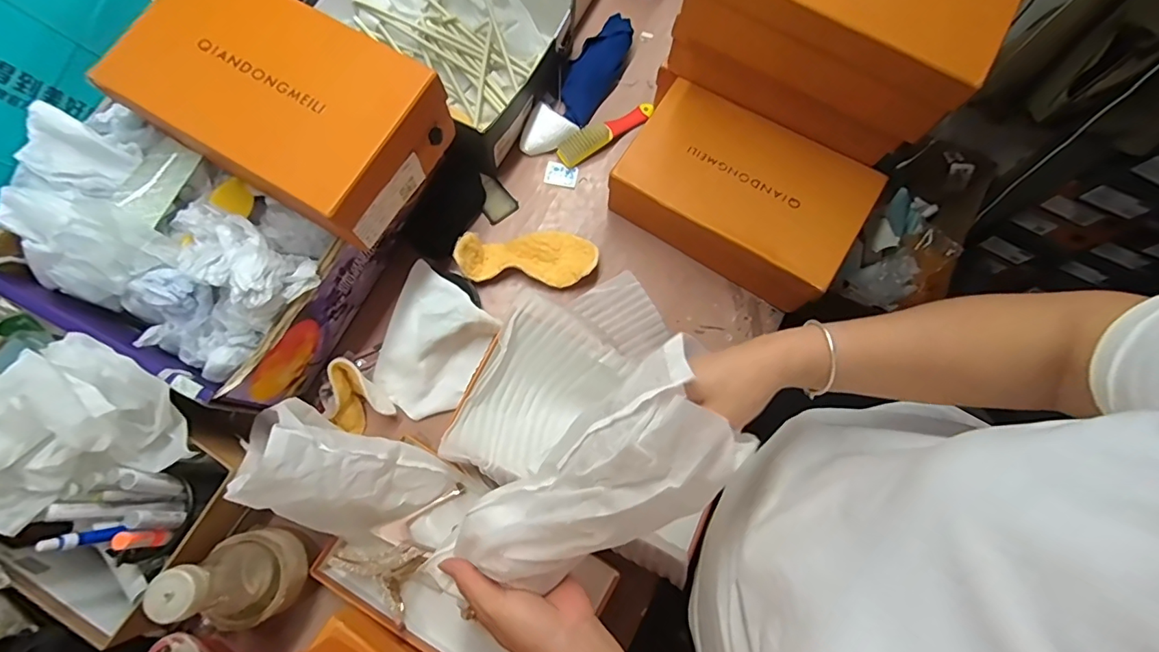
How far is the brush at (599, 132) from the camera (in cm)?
71.9
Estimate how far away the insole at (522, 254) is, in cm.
64.9
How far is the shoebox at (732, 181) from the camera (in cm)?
64.1
